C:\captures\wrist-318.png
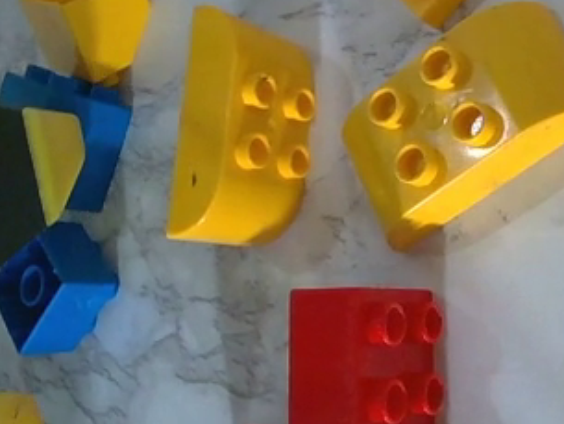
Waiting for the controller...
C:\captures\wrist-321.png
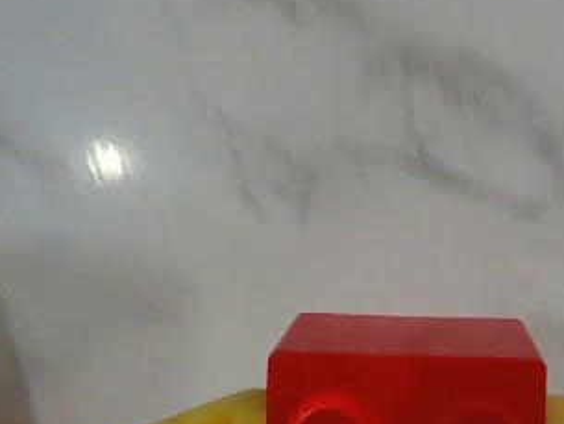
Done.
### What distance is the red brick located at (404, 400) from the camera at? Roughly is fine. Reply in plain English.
It's 8 centimeters away.

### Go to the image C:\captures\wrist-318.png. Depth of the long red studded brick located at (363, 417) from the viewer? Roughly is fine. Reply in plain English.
The depth is 15 centimeters.

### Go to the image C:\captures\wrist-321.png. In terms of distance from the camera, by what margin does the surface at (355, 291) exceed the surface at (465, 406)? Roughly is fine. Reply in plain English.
It's 8 centimeters deeper.

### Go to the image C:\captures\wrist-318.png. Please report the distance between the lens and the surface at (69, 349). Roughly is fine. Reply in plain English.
Depth: 26 centimeters.

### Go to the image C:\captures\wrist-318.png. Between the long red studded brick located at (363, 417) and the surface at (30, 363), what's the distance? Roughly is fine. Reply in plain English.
Looks like 17 centimeters.

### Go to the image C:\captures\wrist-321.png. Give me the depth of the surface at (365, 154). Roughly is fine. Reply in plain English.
It's roughly 16 centimeters from the lens.

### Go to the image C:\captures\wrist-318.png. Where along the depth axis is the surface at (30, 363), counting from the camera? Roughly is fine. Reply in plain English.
I'd estimate 29 centimeters.

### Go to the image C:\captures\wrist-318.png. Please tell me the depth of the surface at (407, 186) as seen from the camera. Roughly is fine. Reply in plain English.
I'd estimate 16 centimeters.

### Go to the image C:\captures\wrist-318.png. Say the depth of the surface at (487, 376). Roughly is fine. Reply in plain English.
17 centimeters, roughly.

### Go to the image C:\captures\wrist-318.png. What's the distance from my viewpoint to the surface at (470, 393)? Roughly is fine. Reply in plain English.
Estimated at 17 centimeters.

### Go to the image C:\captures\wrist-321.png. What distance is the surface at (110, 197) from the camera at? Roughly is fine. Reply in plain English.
The camera is 17 centimeters from the surface at (110, 197).

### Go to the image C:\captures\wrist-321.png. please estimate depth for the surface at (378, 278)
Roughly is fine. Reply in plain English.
About 16 centimeters.

